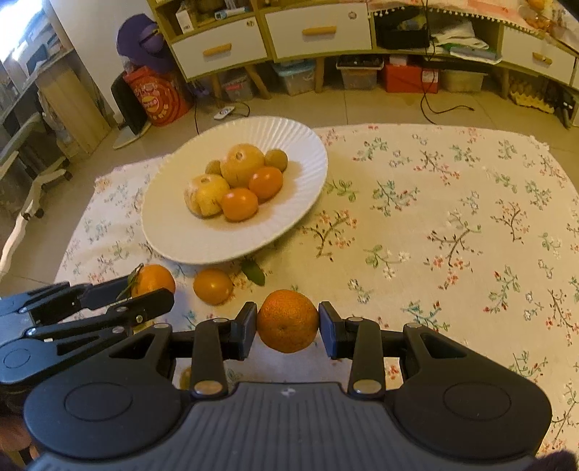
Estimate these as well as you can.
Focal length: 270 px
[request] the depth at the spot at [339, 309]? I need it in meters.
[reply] About 0.207m.
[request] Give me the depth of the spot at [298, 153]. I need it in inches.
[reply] About 10.9in.
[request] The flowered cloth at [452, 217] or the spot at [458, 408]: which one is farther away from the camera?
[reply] The flowered cloth at [452, 217].
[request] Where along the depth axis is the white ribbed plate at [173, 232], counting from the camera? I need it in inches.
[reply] About 10.2in.
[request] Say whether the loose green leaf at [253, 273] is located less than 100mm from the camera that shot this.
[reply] Nope.
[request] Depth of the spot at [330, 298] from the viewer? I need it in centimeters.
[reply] About 21.4cm.
